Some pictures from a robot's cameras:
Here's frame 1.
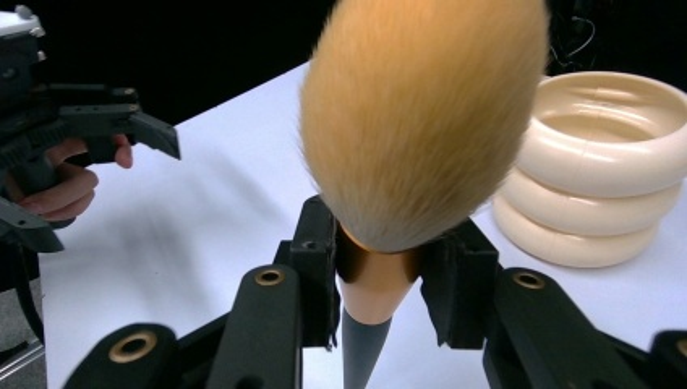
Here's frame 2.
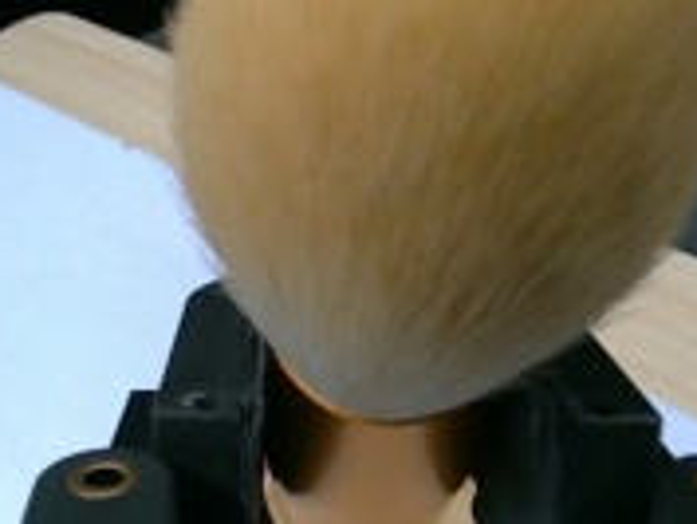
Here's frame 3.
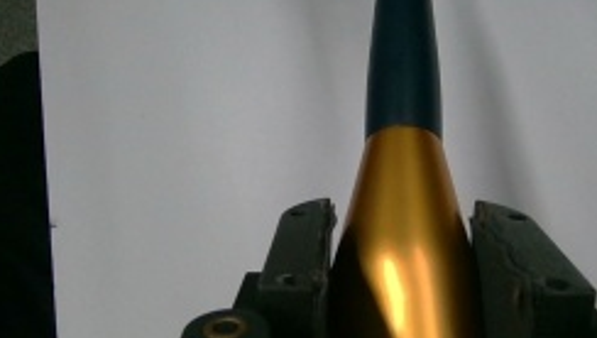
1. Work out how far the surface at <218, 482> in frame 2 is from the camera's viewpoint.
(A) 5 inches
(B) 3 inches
(B) 3 inches
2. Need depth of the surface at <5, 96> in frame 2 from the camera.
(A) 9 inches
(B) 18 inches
(B) 18 inches
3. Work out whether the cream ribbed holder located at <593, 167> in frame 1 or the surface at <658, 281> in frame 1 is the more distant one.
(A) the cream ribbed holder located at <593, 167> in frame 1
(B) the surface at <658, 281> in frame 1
(B) the surface at <658, 281> in frame 1
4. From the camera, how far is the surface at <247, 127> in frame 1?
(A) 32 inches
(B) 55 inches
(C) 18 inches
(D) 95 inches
(C) 18 inches
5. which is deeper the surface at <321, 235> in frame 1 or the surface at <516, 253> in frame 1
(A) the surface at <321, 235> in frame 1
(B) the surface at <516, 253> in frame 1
(B) the surface at <516, 253> in frame 1
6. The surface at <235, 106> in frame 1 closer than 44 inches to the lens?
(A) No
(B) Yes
(B) Yes
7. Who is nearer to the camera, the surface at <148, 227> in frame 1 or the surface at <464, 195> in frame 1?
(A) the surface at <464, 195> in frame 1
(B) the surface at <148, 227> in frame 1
(A) the surface at <464, 195> in frame 1
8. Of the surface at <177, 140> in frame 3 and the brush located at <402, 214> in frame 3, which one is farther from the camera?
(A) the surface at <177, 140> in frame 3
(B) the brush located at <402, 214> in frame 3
(A) the surface at <177, 140> in frame 3
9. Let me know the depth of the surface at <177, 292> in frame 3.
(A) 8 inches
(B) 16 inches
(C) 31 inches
(A) 8 inches
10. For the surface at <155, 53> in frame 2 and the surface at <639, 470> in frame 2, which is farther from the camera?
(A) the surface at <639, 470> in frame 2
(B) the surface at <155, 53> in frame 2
(B) the surface at <155, 53> in frame 2
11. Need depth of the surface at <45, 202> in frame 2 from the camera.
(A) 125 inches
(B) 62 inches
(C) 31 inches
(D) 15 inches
(D) 15 inches
